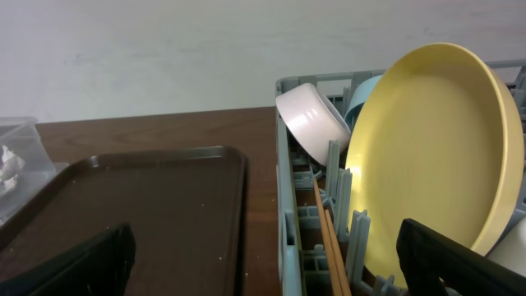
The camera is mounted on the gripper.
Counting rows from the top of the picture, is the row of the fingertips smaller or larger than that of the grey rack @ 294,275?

The row number is smaller for the fingertips.

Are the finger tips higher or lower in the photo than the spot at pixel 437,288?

In the photo, the finger tips appear higher than the spot at pixel 437,288.

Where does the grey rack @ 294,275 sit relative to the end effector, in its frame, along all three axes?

The arm brings its fingertips to the grey rack @ 294,275 by translating the gripper 0.020 m right, 0.061 m down and 0.037 m forward.

